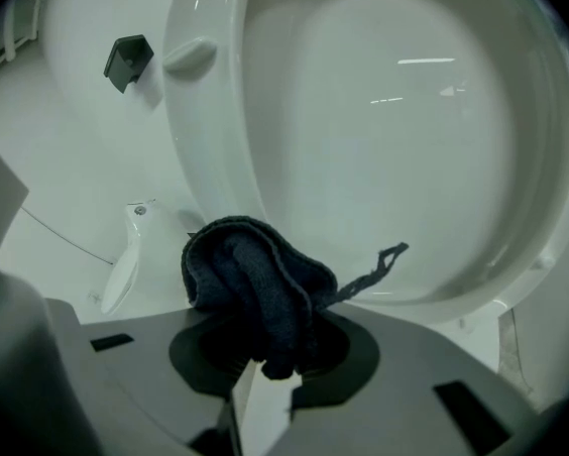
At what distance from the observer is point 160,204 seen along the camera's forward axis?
641 millimetres

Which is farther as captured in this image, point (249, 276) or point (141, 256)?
point (141, 256)

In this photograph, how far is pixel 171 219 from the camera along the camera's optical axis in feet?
2.173

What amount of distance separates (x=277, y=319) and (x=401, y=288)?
0.179 m

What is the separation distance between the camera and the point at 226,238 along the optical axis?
88mm

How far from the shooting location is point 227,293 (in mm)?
84

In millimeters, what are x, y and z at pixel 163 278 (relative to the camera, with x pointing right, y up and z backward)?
(-568, -250, -586)

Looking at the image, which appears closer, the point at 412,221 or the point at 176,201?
the point at 412,221

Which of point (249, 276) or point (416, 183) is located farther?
point (416, 183)

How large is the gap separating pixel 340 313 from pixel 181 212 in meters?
1.146

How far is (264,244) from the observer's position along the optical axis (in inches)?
3.40

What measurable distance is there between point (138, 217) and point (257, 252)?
76.6cm

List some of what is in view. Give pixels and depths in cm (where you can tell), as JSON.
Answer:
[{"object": "rubber bumper", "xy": [192, 54]}, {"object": "dark cloth", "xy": [253, 279], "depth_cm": 8.1}, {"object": "loose thread", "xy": [380, 263]}, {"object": "toilet seat", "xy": [384, 132]}]

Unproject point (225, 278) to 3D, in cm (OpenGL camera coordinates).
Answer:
(-3.5, -3.1, -8.6)

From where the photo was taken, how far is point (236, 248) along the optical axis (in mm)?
85

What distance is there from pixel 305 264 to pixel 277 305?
2.8 centimetres

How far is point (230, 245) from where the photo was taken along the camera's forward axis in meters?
0.087

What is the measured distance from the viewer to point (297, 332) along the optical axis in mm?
77
